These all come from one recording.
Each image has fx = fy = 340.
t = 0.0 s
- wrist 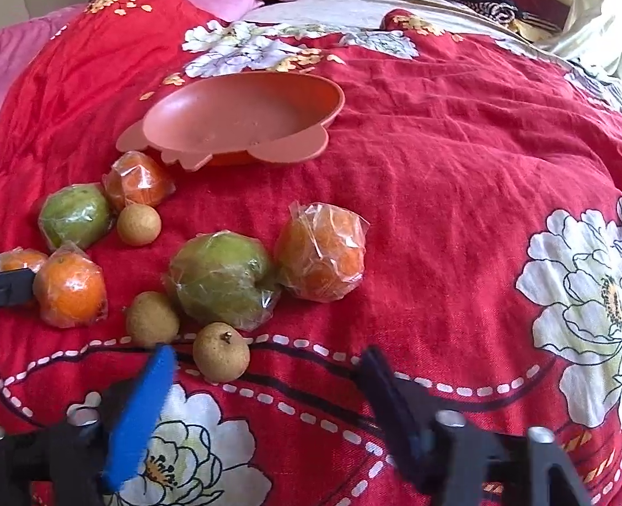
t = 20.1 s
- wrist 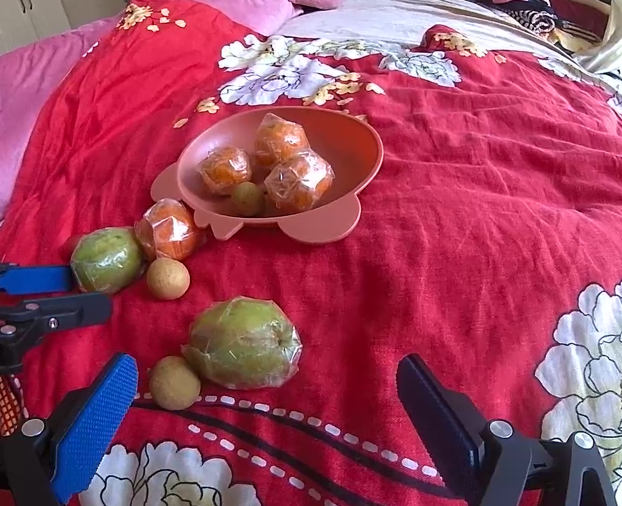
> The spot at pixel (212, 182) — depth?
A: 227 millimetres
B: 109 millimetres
A
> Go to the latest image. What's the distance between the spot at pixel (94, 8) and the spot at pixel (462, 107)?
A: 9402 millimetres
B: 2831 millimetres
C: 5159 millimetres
B
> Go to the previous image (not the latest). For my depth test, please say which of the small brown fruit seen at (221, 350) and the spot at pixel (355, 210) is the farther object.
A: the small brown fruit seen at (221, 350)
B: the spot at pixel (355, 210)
B
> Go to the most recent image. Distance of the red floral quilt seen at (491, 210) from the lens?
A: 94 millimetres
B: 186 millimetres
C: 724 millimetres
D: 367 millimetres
B
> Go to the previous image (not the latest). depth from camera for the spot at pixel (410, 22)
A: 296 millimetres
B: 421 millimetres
B
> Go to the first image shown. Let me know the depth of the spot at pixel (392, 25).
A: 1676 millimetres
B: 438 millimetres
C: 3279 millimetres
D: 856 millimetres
B
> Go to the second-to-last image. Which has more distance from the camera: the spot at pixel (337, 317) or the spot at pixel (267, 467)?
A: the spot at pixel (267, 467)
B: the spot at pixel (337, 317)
B
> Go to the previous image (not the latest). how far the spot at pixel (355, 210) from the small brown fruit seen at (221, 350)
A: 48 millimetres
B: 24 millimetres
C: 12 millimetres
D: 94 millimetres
D
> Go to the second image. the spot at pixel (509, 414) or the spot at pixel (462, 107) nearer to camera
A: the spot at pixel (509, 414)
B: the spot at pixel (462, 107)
A
